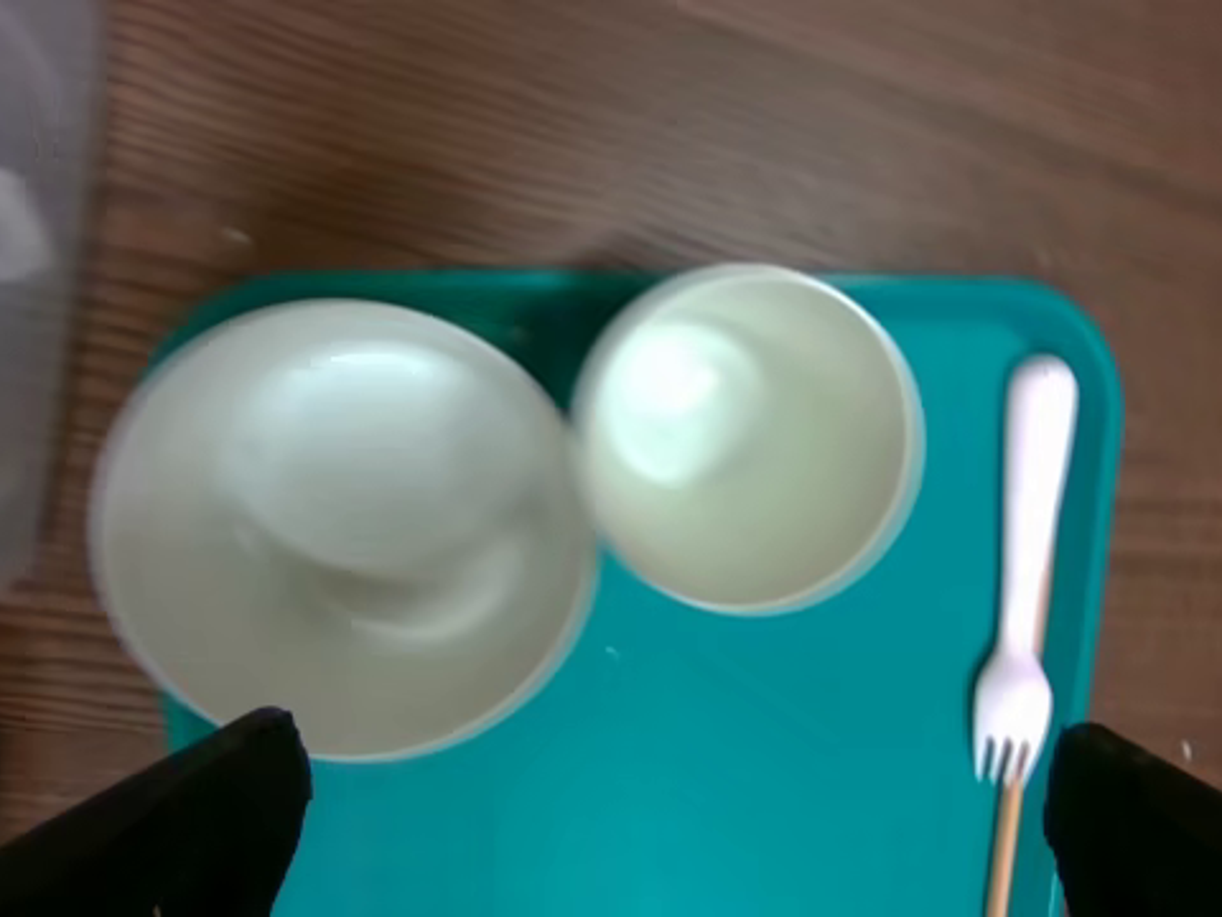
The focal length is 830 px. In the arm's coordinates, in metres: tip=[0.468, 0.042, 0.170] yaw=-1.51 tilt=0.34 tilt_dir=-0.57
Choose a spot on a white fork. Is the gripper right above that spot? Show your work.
White fork: pixel (1042, 396)
Where the gripper would land: (595, 550)
Error right in the image ≈ 0.155 m
Error up in the image ≈ 0.024 m
Image right, in the arm's axes = (cos(yaw), sin(yaw)) = (cos(-1.51), sin(-1.51)) = (0.061, -0.998)
Image up, in the arm's axes = (-sin(yaw), cos(yaw)) = (0.998, 0.061)
Move = error right × image right + error up × image up = 0.155 × (0.061, -0.998) + 0.024 × (0.998, 0.061) = (0.033, -0.153) m
Target = tip + move = (0.468, 0.042) + (0.033, -0.153) = (0.501, -0.111) m
Length of the move = √(0.033² + (-0.153)²) = 0.157 m
Lined up (within 0.02 m)? 0.157 ≥ 0.02, so no
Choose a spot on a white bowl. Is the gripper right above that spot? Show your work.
White bowl: pixel (347, 556)
Where the gripper would land: (595, 550)
Error right in the image ≈ -0.067 m
Error up in the image ≈ -0.023 m
Image right, in the arm's axes = (cos(yaw), sin(yaw)) = (cos(-1.51), sin(-1.51)) = (0.061, -0.998)
Image up, in the arm's axes = (-sin(yaw), cos(yaw)) = (0.998, 0.061)
Move = error right × image right + error up × image up = -0.067 × (0.061, -0.998) + (-0.023) × (0.998, 0.061) = (-0.027, 0.065) m
Target = tip + move = (0.468, 0.042) + (-0.027, 0.065) = (0.441, 0.107) m
Length of the move = √((-0.027)² + 0.065²) = 0.070 m
Lined up (within 0.02 m)? 0.070 ≥ 0.02, so no
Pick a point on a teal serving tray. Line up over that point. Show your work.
Teal serving tray: pixel (724, 775)
Where the gripper would land: (595, 550)
Error right in the image ≈ 0.052 m
Error up in the image ≈ -0.110 m
Image right, in the arm's axes = (cos(yaw), sin(yaw)) = (cos(-1.51), sin(-1.51)) = (0.061, -0.998)
Image up, in the arm's axes = (-sin(yaw), cos(yaw)) = (0.998, 0.061)
Move = error right × image right + error up × image up = 0.052 × (0.061, -0.998) + (-0.110) × (0.998, 0.061) = (-0.107, -0.059) m
Target = tip + move = (0.468, 0.042) + (-0.107, -0.059) = (0.361, -0.017) m
Length of the move = √((-0.107)² + (-0.059)²) = 0.122 m
Lined up before the move (within 0.02 m)? 0.122 ≥ 0.02, so no
